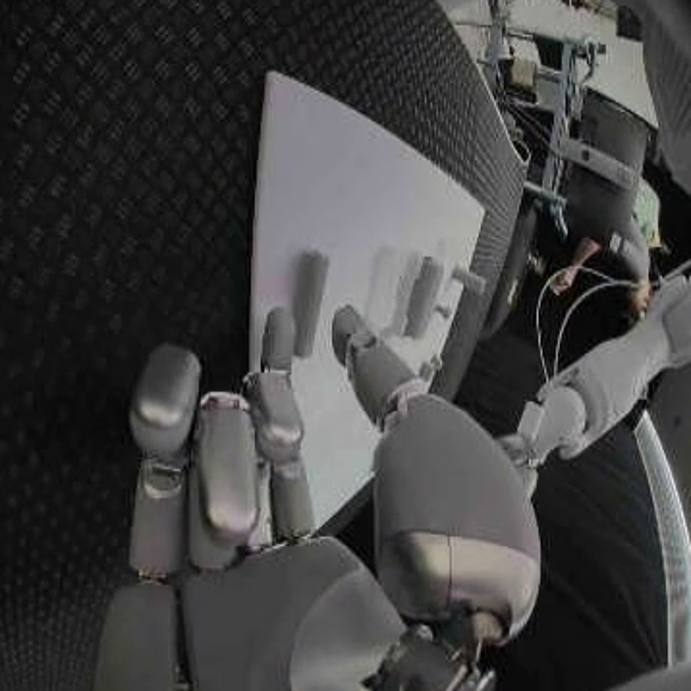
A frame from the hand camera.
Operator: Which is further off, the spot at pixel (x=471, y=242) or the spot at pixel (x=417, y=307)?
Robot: spot at pixel (x=471, y=242)
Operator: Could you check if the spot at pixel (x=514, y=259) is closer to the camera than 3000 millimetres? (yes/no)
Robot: yes
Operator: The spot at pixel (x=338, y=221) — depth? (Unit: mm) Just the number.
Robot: 157
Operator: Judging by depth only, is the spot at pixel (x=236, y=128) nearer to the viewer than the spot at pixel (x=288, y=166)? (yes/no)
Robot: yes
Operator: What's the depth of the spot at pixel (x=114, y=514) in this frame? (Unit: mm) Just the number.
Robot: 99
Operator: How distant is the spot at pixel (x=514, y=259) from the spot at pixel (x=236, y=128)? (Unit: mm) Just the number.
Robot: 1715
